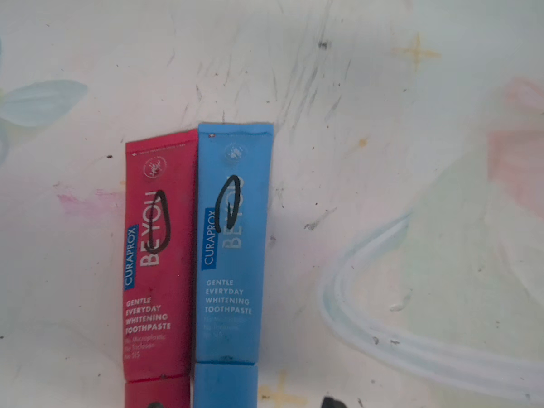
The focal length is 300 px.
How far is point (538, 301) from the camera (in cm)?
16.0
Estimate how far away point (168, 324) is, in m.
0.147
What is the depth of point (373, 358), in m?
0.155
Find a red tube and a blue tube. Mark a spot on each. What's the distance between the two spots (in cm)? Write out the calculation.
Red tube: pixel (161, 159), depth ~ 17.8 cm
Blue tube: pixel (233, 146), depth ~ 17.2 cm
Offset across the image ~ 4.3 cm
Depth offset = 17.8 - 17.2 = 0.6 cm
Distance = sqrt(offset across the image**2 + depth offset**2) = sqrt(4.3**2 + 0.6**2) = 4.3 cm
